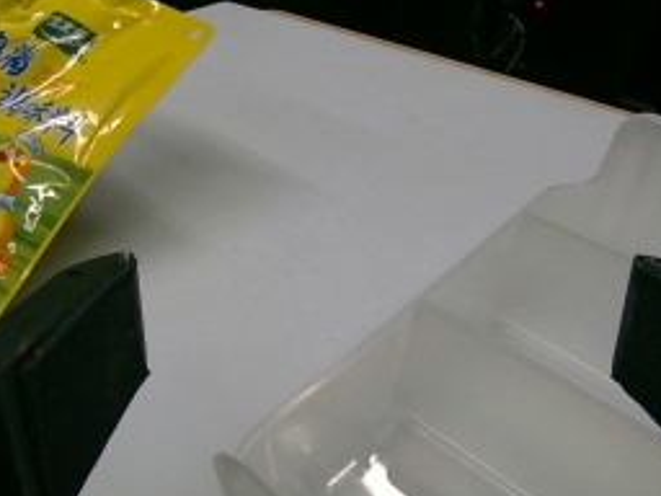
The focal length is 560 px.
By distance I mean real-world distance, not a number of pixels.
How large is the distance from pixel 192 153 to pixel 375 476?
0.27 meters

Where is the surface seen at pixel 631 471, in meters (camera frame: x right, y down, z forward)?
(0.085, 0.064, 0.158)

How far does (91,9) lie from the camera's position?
316 mm

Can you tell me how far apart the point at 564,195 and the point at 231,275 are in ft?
0.56

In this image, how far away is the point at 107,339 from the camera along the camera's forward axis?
8.1 centimetres

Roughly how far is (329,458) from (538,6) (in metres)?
2.03

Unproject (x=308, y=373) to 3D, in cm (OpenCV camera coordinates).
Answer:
(-1.0, 5.5, 24.6)

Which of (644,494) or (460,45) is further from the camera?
(460,45)

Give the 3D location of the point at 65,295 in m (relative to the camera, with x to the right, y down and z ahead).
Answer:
(-0.036, 0.007, 0.077)

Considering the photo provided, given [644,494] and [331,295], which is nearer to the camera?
[644,494]

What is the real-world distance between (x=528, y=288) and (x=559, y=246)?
28 mm

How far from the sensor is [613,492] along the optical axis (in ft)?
0.55

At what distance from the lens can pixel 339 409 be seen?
18.5 cm

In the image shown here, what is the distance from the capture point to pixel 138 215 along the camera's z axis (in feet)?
1.12

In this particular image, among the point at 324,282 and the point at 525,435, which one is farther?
the point at 324,282

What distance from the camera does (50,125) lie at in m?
0.29

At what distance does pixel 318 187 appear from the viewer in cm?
36.4

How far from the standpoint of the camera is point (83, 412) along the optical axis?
7.5 centimetres

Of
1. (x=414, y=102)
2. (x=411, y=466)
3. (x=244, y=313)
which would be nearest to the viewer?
(x=411, y=466)

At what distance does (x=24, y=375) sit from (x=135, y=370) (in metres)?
0.03

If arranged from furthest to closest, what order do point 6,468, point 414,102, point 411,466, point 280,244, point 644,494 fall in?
point 414,102 → point 280,244 → point 411,466 → point 644,494 → point 6,468

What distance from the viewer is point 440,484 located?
203 mm
